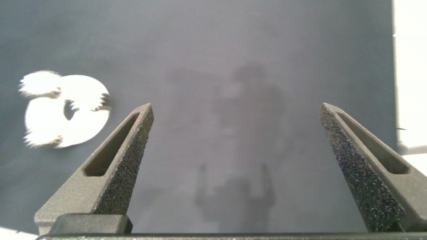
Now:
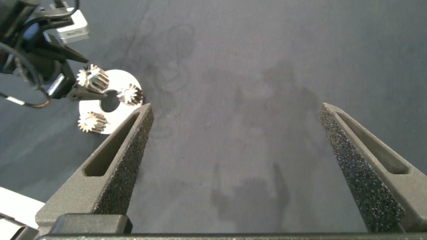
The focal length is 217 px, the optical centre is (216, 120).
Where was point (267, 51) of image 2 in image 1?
[233, 48]
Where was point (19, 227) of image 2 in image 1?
out of view
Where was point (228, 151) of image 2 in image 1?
[201, 154]
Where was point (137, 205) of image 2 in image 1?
hidden
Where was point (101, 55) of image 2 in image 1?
[53, 60]
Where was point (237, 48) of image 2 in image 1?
[203, 46]
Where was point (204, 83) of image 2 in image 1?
[170, 84]
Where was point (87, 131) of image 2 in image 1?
[40, 145]
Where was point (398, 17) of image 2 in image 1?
[352, 12]
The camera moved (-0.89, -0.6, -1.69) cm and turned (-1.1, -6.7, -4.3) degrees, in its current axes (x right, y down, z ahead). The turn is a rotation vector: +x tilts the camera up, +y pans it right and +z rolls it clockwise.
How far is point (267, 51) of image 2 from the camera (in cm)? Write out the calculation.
In image 1: (233, 48)
Lens distortion: small
With the camera's turn undone = (233, 48) rotated by (1.1, 6.7, 4.3) degrees = (265, 45)
Disparity in y = 45 - 51 = -6 px, too small to triangulate
Depth ~ 43.0 cm
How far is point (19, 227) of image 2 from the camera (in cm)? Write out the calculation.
In image 1: out of view, so can't triangulate
Depth ~ 42.2 cm
